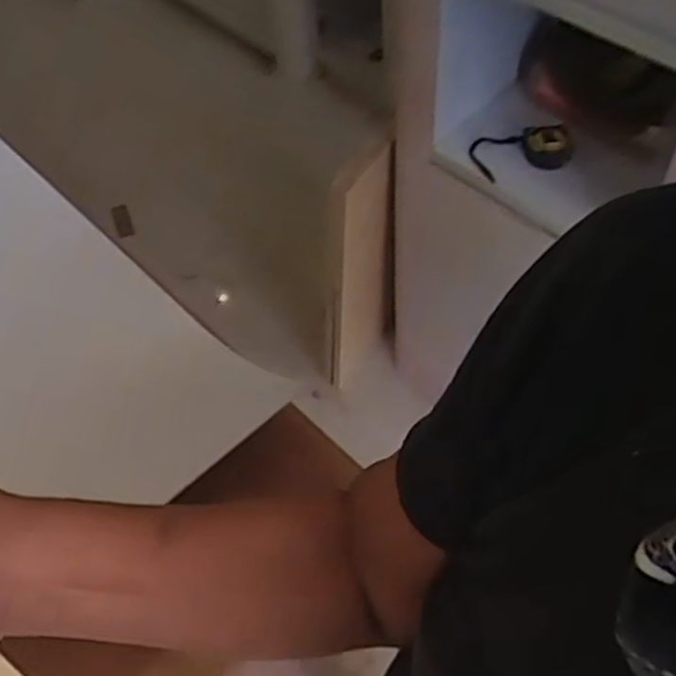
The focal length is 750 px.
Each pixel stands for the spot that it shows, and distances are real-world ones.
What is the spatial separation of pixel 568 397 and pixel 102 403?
897 mm

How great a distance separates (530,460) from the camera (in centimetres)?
28.5

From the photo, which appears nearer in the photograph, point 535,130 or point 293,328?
point 535,130

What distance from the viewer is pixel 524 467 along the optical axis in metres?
0.29

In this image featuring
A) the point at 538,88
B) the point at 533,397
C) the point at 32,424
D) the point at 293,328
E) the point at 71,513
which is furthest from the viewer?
the point at 293,328

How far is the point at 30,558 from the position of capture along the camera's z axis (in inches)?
13.73

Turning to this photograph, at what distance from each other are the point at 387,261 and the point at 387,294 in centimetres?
11.0

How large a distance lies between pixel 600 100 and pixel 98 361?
0.81 metres

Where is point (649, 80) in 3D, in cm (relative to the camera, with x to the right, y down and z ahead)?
(45.2, -37.4, 110.0)

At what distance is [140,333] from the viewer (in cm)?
100.3

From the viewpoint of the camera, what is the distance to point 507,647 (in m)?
0.28

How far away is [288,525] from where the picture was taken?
15.87 inches

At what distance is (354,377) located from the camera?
185.7cm

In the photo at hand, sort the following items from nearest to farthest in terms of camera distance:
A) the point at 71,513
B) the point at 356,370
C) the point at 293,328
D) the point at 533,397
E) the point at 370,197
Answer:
1. the point at 533,397
2. the point at 71,513
3. the point at 370,197
4. the point at 356,370
5. the point at 293,328

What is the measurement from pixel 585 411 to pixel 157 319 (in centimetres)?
79.5

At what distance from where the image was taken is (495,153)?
1170 millimetres

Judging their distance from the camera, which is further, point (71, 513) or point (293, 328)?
point (293, 328)

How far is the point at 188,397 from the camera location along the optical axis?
43.57 inches

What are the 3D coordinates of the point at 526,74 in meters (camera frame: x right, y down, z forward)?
(0.306, -0.429, 1.230)

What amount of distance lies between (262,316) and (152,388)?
1090 millimetres

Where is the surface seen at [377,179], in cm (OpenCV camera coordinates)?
(7.1, -28.4, 135.7)

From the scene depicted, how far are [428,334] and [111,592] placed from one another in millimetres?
1473

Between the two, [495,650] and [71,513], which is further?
[71,513]
